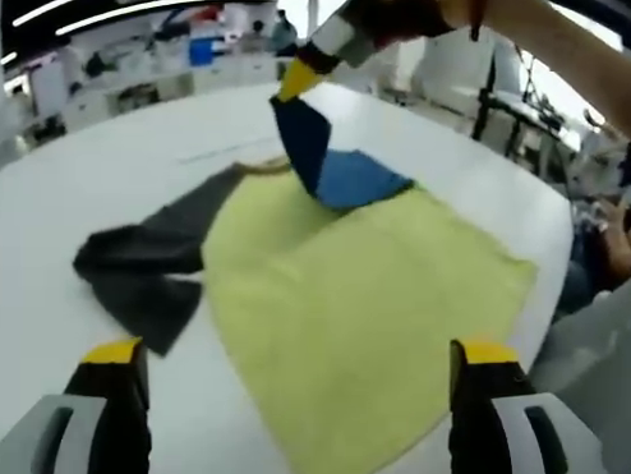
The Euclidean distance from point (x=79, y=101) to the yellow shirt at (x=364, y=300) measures 2326 mm.
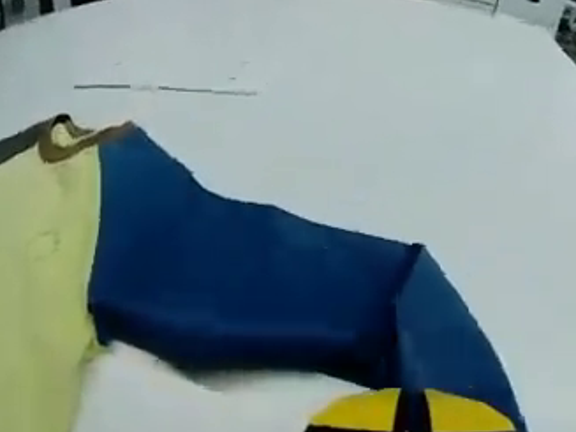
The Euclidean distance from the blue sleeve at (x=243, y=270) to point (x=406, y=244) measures 96 mm.
